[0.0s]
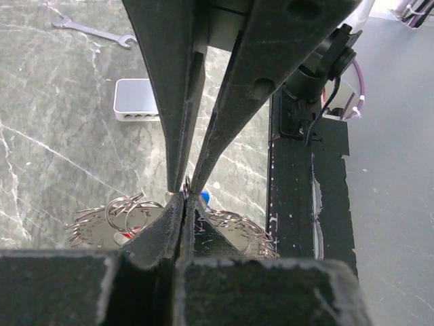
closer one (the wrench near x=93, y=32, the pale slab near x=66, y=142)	pale slab
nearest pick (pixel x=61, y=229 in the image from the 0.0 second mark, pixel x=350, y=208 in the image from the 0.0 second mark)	pixel x=61, y=229 in the image from the 0.0 second mark
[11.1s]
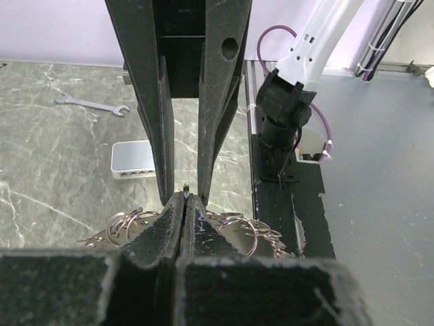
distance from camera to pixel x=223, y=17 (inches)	5
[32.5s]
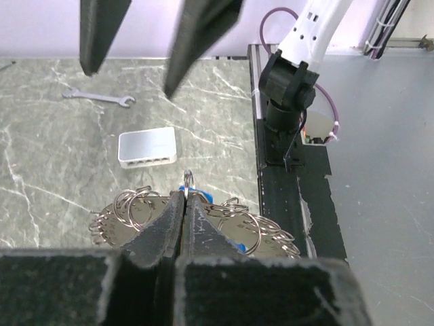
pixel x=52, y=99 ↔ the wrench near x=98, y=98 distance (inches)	4
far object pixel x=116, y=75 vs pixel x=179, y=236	pixel x=116, y=75
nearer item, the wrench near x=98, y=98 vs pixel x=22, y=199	pixel x=22, y=199
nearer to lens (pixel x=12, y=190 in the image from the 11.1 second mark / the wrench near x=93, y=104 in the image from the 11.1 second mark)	pixel x=12, y=190 in the image from the 11.1 second mark
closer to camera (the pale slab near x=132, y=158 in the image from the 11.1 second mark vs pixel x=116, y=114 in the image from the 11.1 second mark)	pale slab near x=132, y=158 in the image from the 11.1 second mark
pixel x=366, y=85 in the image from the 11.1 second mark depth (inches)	29
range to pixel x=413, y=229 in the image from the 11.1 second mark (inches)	19
